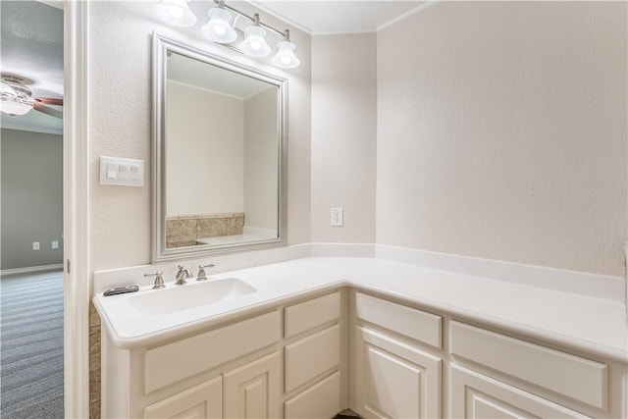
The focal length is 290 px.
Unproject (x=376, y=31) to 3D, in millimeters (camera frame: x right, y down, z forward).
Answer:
(406, -1156, 1868)

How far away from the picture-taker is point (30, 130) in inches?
177

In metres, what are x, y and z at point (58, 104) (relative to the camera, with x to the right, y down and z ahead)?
(-2.93, -1.20, 3.29)

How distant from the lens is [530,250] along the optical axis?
1289 mm

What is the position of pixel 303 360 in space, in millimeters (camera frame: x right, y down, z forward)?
(-44, 648, 1231)

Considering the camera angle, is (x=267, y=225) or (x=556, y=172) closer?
(x=556, y=172)

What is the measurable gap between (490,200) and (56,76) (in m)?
3.48

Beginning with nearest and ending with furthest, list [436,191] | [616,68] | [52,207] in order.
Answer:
[616,68], [436,191], [52,207]

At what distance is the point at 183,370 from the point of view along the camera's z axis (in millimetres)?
901

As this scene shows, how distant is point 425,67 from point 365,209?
90 cm

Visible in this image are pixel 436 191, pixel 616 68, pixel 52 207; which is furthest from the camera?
pixel 52 207

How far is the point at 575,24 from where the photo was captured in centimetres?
117

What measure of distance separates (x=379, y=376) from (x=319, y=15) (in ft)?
6.52

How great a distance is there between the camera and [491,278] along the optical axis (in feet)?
4.58

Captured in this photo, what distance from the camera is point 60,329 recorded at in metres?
2.44

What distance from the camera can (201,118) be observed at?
1479 mm

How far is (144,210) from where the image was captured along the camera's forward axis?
1.27 meters

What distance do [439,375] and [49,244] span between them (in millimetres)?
6093

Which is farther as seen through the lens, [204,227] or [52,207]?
[52,207]

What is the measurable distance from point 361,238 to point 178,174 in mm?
1151

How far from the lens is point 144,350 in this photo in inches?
32.9

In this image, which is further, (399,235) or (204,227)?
(399,235)

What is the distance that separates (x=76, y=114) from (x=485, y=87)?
1.80 metres
